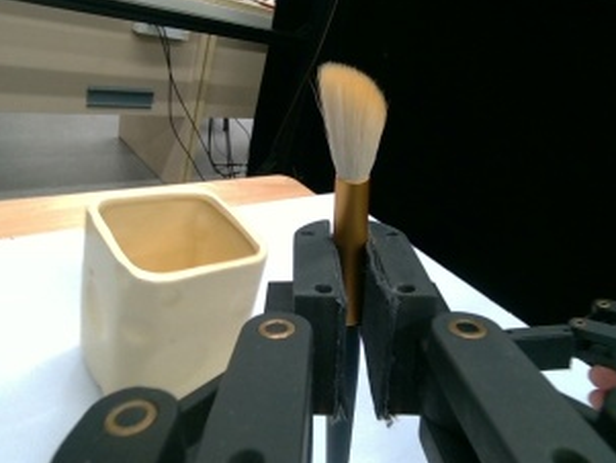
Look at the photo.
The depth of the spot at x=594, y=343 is 22.3 cm.
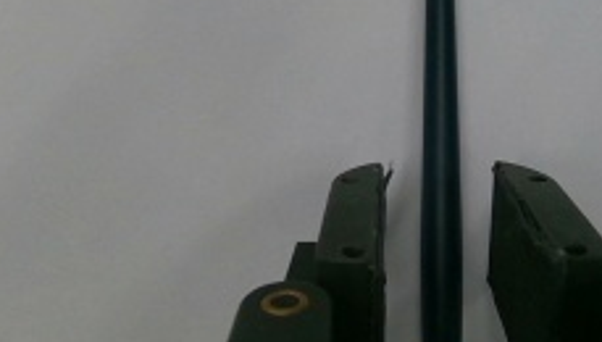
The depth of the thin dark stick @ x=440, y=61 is 12.2 cm.
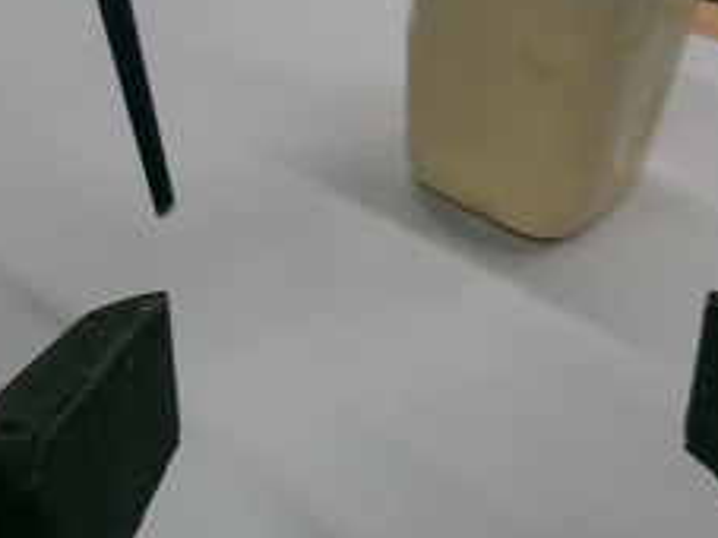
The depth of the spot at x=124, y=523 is 8.2 cm.
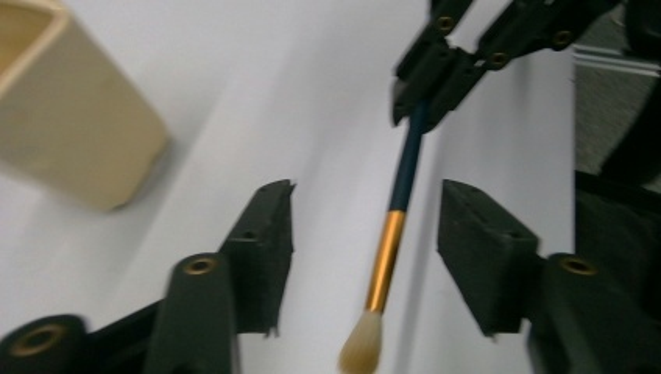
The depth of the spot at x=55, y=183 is 19.1 cm.
